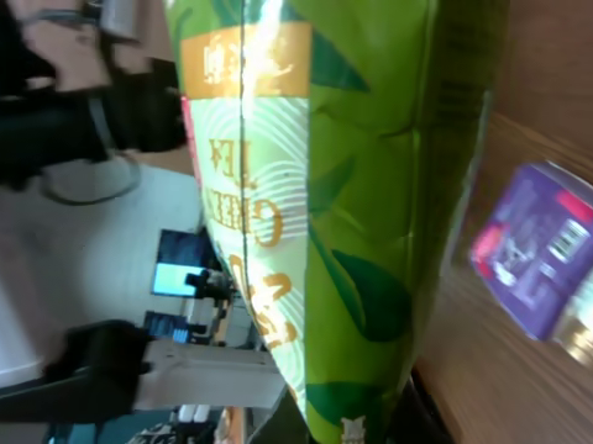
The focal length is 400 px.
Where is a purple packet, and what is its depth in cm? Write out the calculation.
Pixel: (554, 227)
Edges: (498, 298), (588, 183)
Apparent span = √((588 - 498)² + (298 - 183)²) = 146 px
Actual span ≈ 13.1 cm
Depth = focal length × actual span / apparent span = 400 × 13.1 / 146 = 35.9 cm
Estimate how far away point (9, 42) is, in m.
0.292
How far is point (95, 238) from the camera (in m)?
2.859
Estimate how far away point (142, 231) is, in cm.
291.5
